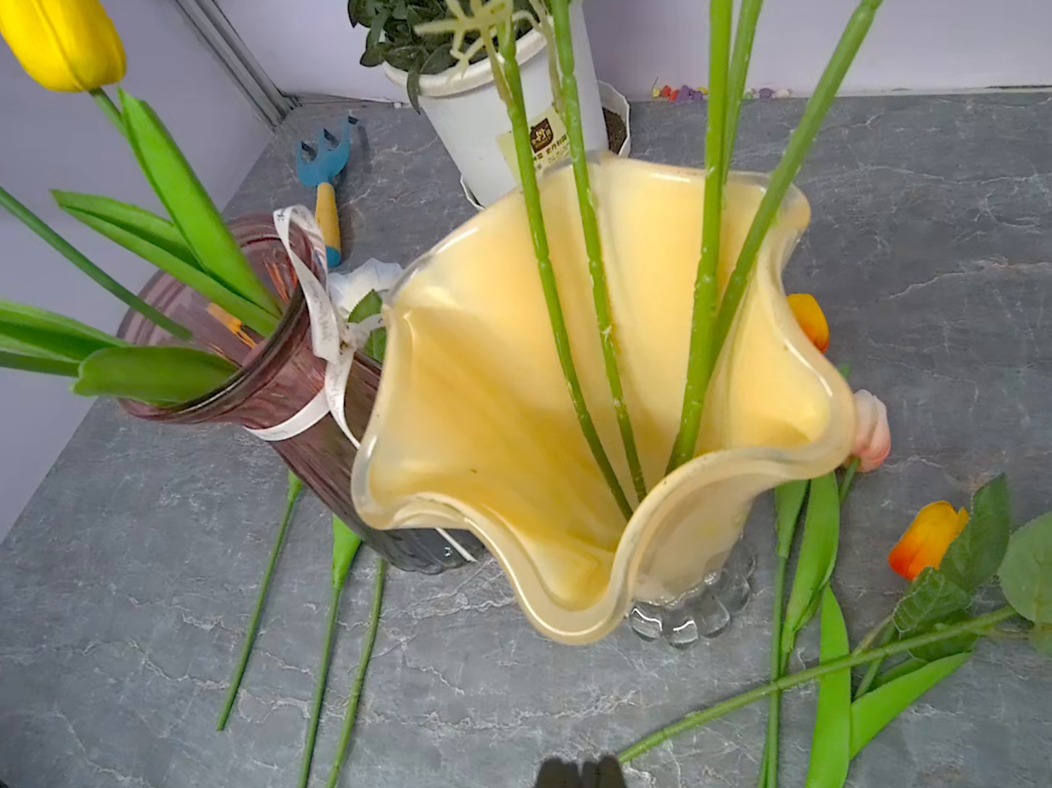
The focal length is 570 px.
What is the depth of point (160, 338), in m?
0.25
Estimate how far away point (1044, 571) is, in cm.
27.3
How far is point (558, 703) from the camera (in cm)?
34.7
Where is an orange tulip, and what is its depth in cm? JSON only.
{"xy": [927, 538], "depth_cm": 29.5}
